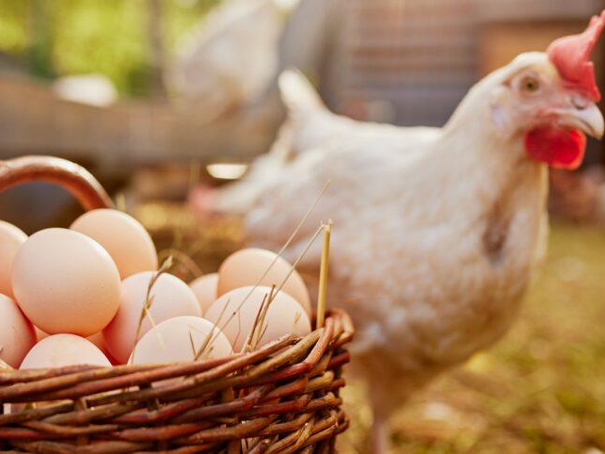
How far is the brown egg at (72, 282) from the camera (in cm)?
50.5
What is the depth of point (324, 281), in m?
0.523
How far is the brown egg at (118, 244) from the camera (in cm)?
57.2
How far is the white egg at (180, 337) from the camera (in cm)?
49.0
